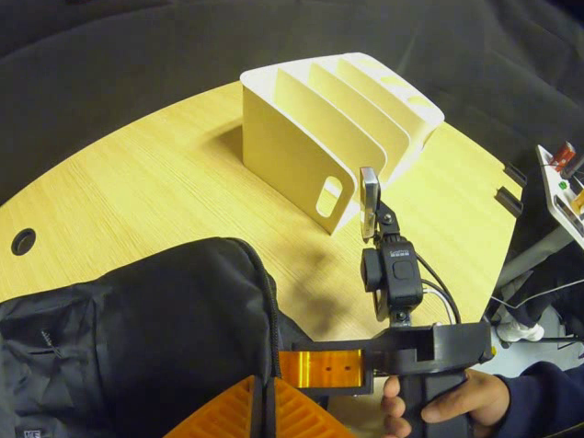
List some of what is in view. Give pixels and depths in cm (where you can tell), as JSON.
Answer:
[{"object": "wooden table", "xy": [133, 200], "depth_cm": 48.3}, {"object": "desk", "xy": [554, 184]}, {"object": "black schoolbag", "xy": [133, 346]}, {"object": "white bookshelf", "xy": [327, 129]}]

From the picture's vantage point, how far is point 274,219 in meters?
0.47

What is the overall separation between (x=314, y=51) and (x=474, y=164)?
53.9 centimetres

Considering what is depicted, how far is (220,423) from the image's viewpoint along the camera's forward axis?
0.258 ft

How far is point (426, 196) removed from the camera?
56.7 centimetres

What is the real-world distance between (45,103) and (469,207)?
896 millimetres

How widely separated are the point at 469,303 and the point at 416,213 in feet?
0.70

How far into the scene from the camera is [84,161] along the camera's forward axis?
53.8 cm

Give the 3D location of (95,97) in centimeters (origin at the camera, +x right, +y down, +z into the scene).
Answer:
(-39.2, -31.7, 47.2)

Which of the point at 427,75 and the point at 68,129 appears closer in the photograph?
the point at 68,129

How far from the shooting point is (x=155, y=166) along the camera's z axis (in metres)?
0.53

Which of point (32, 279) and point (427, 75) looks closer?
point (32, 279)

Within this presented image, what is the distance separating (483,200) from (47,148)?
98.0 cm

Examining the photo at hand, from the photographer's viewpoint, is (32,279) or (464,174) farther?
(464,174)

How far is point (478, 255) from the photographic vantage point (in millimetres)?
497

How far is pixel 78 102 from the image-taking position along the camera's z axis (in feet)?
1.47

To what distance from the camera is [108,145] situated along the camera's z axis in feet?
1.86

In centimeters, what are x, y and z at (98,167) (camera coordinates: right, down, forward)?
(-40.5, -14.7, 53.0)
